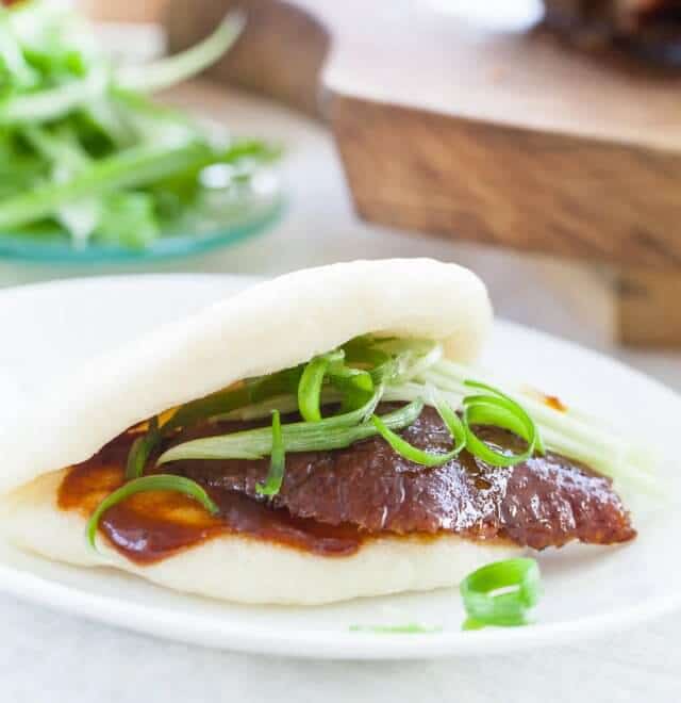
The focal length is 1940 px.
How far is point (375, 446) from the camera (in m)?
0.403
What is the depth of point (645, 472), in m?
0.437
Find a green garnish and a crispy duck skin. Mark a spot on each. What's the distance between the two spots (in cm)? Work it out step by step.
Green garnish: pixel (293, 437), depth ≈ 40.0 cm
Crispy duck skin: pixel (435, 491), depth ≈ 39.7 cm
Difference across the image ≈ 3.1 cm
Depth difference = 40.0 − 39.7 = 0.3 cm
Distance = √(difference across the image² + depth difference²) = √(3.1² + 0.3²) = 3.1 cm
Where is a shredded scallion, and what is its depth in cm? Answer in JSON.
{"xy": [146, 487], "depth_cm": 39.5}
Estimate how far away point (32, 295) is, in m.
0.472
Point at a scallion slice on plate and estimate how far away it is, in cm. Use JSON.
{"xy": [501, 593], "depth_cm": 38.8}
